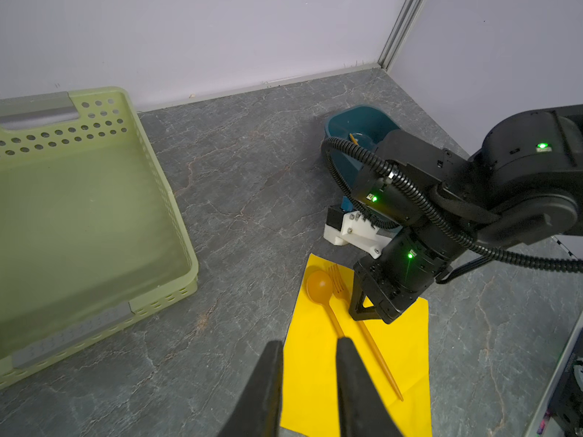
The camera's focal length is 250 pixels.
Tell me how much farther the gripper must advance to line up with the pale green perforated basket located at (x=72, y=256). 19.3 centimetres along the approach axis.
Does the fork lie on the left-hand or right-hand side of the gripper? Should be right.
How far should you strafe to line up with the pale green perforated basket? 28.5 centimetres to the left.
Advance the TCP 40 centimetres along its approach direction: would it remain short of the fork? (yes/no) No
